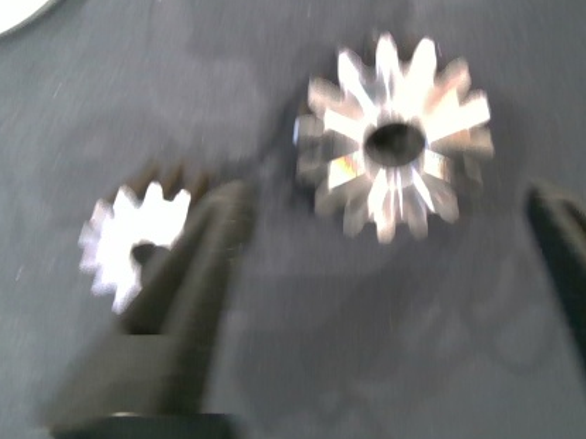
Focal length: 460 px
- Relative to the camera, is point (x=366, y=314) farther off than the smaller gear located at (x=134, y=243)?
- Yes.
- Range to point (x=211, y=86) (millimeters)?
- 138 mm.
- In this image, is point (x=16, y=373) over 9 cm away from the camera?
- Yes.
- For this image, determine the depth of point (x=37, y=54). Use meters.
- 0.14 m.
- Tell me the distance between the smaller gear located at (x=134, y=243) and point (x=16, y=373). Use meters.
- 0.10 m.
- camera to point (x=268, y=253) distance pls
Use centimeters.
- 16 cm.
